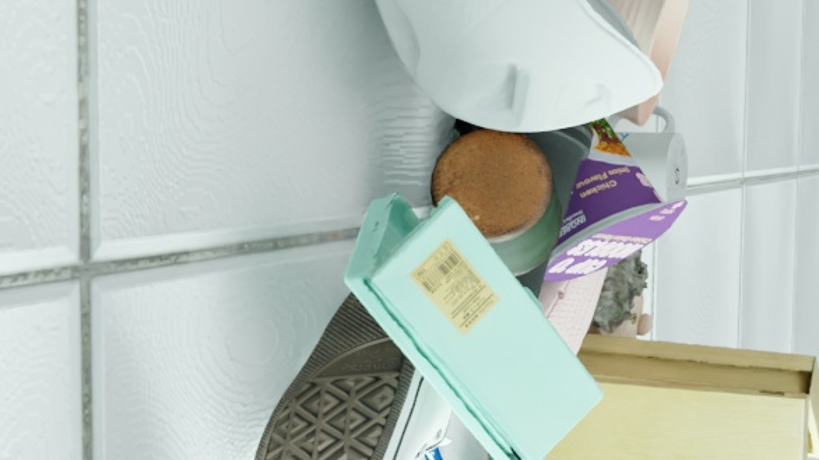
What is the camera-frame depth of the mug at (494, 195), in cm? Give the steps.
Opposite edges: (443, 148), (551, 247)
Actual size across the view ≈ 10.0 cm
Apparent size = √((551 − 443)² + (247 − 148)²) = 147 px
Focal length ≈ 1280 px
Distance = focal length × actual size ÷ apparent size = 1280 × 10.0 ÷ 147 = 87.1 cm
